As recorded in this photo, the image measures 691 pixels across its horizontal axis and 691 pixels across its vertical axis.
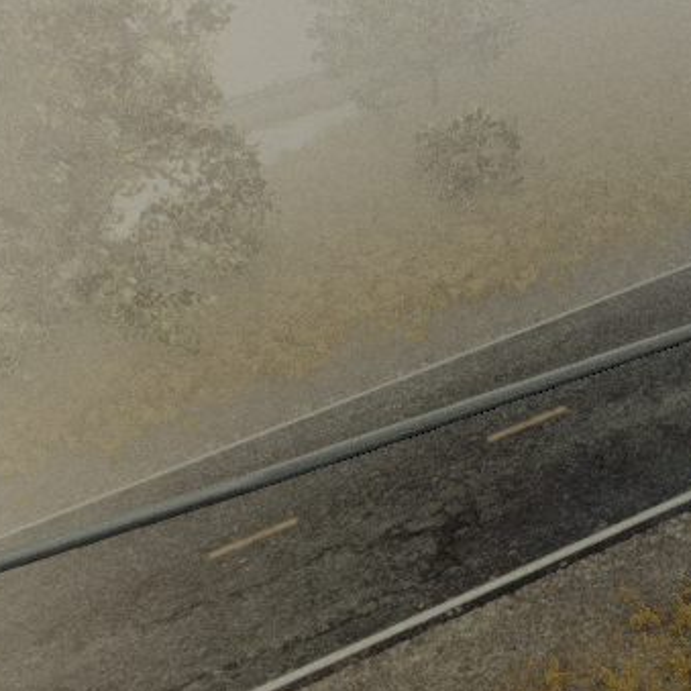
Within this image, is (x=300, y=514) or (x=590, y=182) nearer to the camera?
(x=300, y=514)

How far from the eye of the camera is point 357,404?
18.7 m

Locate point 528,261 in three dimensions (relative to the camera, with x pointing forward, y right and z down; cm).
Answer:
(2279, 655, -291)

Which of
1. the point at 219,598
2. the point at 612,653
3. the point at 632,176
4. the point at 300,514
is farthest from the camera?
the point at 632,176

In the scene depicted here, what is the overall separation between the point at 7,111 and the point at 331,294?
37.4 feet

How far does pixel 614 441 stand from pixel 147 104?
14.5m

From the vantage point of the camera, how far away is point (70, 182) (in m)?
20.4

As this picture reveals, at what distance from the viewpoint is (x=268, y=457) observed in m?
17.9

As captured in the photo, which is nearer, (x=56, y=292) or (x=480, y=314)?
(x=56, y=292)

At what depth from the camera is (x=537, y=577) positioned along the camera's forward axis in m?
13.3

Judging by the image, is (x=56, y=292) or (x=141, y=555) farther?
(x=56, y=292)

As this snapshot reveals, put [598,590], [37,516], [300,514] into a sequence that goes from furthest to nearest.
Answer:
1. [37,516]
2. [300,514]
3. [598,590]

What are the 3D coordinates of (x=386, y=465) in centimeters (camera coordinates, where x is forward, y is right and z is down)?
(1649, 109, 310)

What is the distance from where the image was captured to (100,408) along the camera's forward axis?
72.0 ft

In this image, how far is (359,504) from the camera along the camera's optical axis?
51.6 ft

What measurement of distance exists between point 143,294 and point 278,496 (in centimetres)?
725

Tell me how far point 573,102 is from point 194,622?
2915 cm

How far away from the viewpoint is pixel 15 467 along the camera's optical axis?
20562 millimetres

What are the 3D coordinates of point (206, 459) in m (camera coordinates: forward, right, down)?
(18.50, -3.81, 3.24)

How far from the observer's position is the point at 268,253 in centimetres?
2762

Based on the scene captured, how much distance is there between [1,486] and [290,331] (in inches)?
394

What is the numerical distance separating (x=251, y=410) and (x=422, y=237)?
1025 cm
